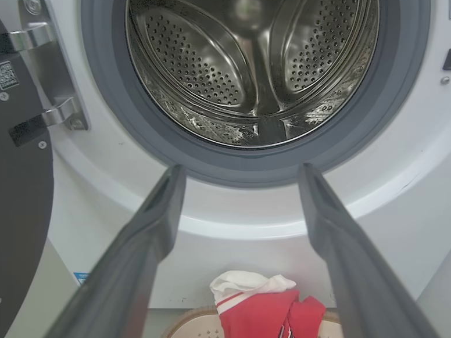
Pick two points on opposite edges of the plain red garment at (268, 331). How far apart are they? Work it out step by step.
Physical size ≈ 13.2 cm
Endpoints: (224, 331), (318, 331)
Apparent size = 318 - 224 = 94 px
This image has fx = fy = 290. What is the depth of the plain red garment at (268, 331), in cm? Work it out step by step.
Depth = focal length * physical size / apparent size = 290 * 13.2 / 94 = 40.7 cm
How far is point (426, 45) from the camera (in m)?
0.283
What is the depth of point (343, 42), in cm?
65.3
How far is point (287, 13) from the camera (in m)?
0.611
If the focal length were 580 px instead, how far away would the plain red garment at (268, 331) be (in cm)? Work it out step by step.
Depth = focal length * physical size / apparent size = 580 * 13.2 / 94 = 81.4 cm
